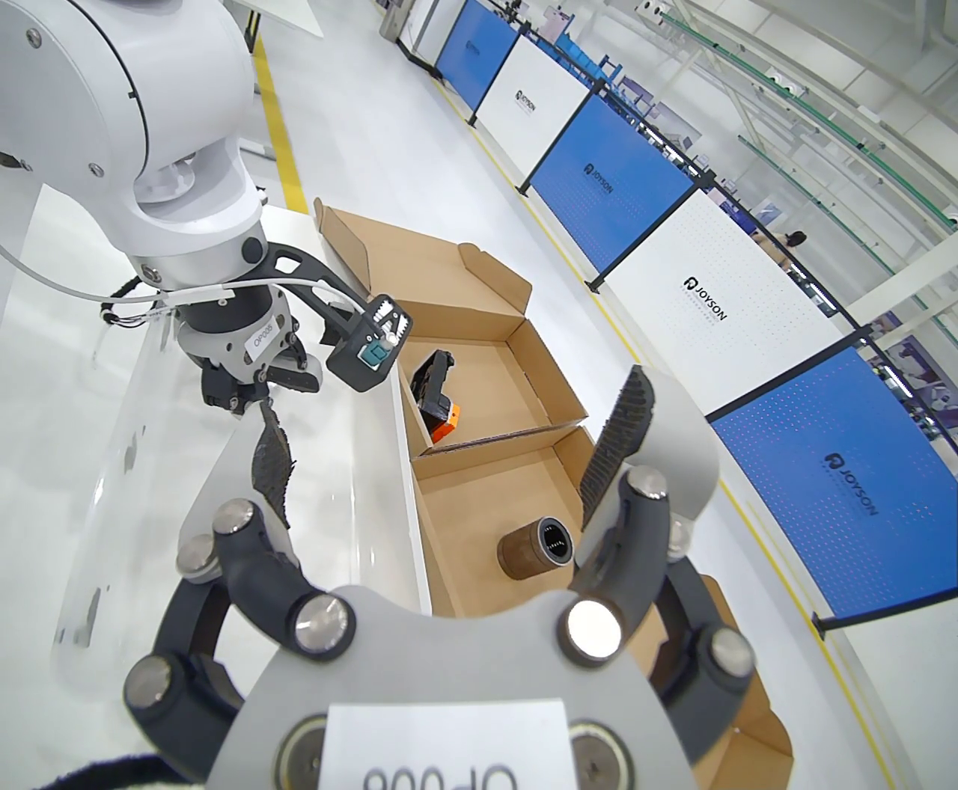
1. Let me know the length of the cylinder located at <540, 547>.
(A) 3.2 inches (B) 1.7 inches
(A)
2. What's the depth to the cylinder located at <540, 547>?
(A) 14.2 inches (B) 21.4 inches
(A)
